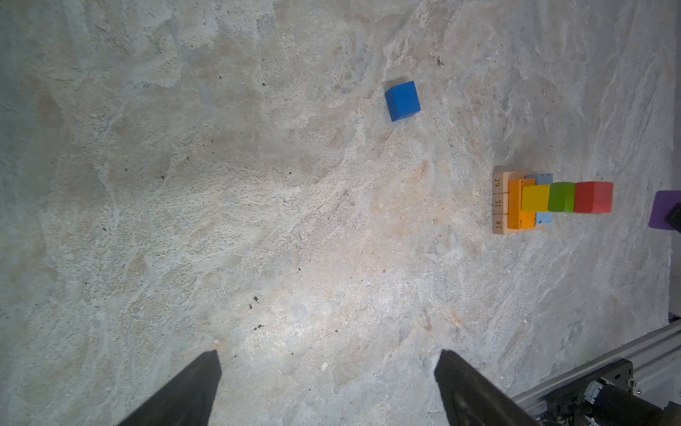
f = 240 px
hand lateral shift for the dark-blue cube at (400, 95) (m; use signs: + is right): +0.08
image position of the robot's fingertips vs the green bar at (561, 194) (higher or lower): lower
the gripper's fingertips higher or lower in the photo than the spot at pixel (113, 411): higher
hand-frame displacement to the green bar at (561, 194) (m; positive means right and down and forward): +0.26, +0.00, +0.18
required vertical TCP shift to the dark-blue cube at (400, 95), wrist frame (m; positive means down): -0.09
